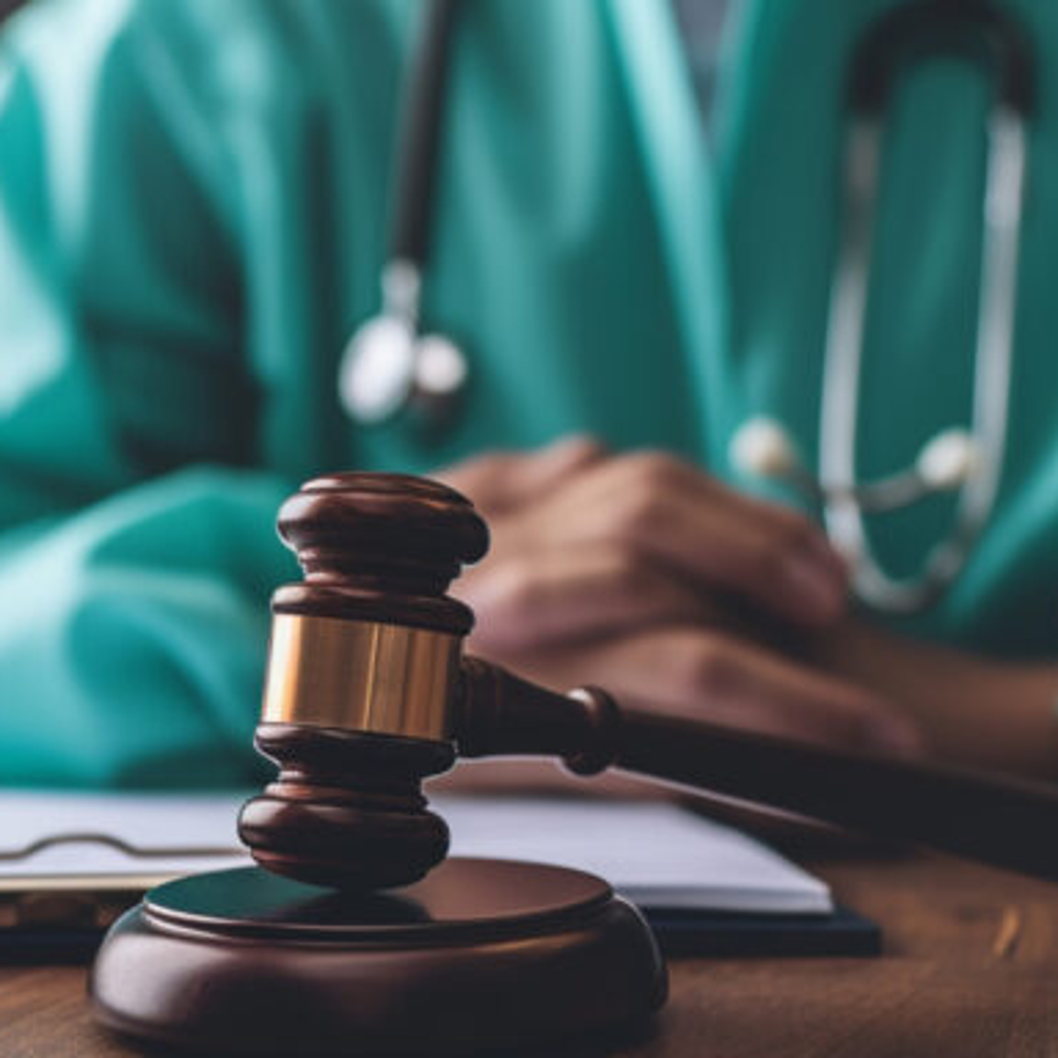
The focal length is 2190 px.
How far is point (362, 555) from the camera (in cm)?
44.4
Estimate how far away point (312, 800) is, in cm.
44.9
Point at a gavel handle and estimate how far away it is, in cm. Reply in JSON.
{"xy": [866, 792], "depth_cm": 52.7}
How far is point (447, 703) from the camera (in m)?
0.454
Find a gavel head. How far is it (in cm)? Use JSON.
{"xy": [362, 679], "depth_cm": 44.2}
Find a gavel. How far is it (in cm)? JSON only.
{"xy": [455, 706], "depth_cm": 45.8}
